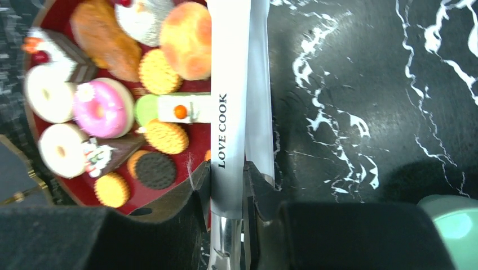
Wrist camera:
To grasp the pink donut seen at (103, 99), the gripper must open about 6.8 cm.
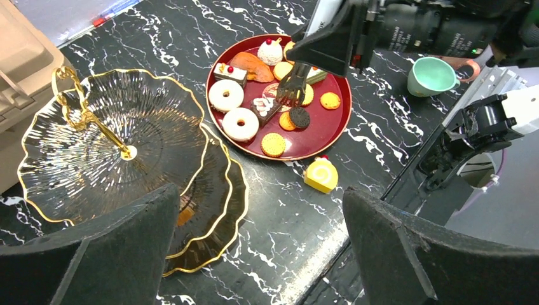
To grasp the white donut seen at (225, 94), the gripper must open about 7.0 cm.
